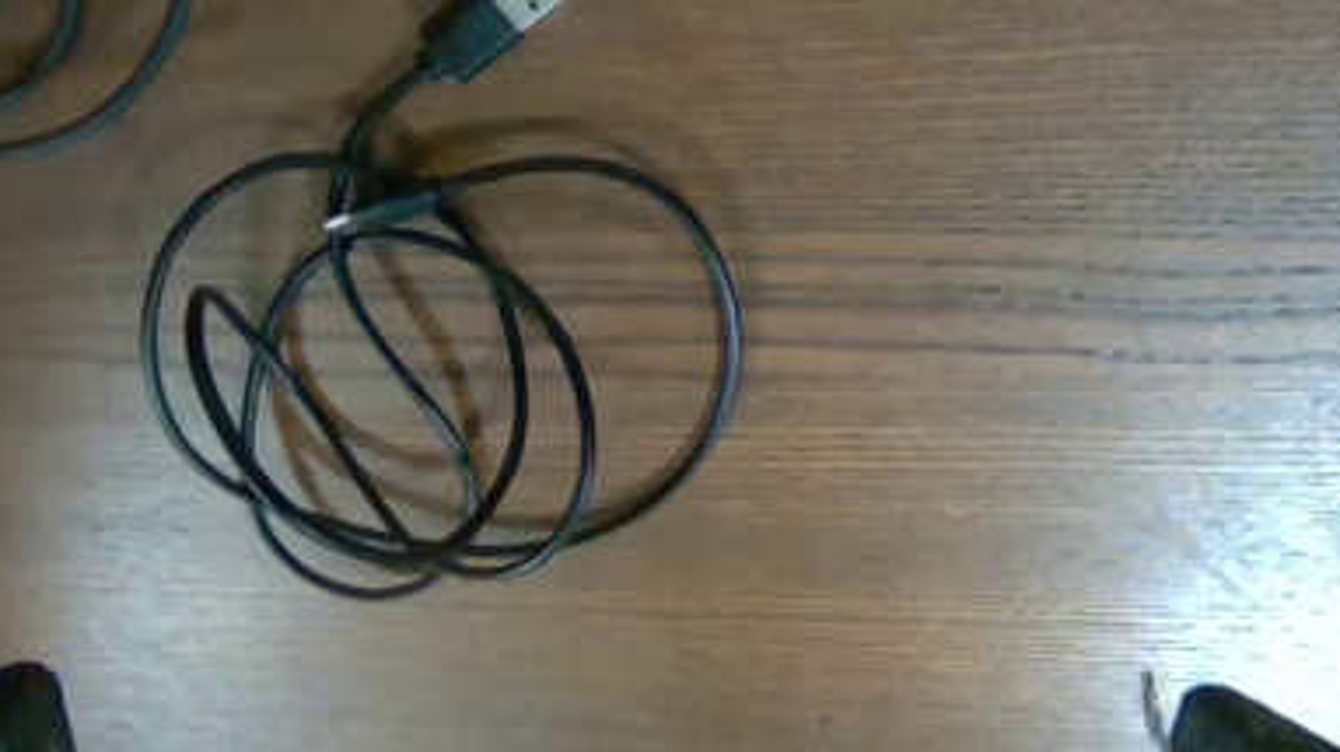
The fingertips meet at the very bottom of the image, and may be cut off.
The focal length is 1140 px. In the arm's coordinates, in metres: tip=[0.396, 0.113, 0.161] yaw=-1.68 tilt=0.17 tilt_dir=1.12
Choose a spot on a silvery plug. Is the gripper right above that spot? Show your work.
Silvery plug: at (516, 5)
Going straight down, the gripper lands at: (752, 201)
Gap right in the picture ≈ -0.051 m
Gap up in the picture ≈ 0.042 m
Picture right, in the arm's axes = (cos(yaw), sin(yaw)) = (cos(-1.68), sin(-1.68)) = (-0.109, -0.994)
Picture up, in the arm's axes = (-sin(yaw), cos(yaw)) = (0.994, -0.109)
Move = gap right * picture right + gap up * picture up = -0.051 * (-0.109, -0.994) + 0.042 * (0.994, -0.109) = (0.047, 0.046) m
Target = tip + move = (0.396, 0.113) + (0.047, 0.046) = (0.443, 0.159) m
Length of the move = sqrt(0.047^2 + 0.046^2) = 0.066 m
Lined up (within 0.02 m)? 0.066 >= 0.02, so no
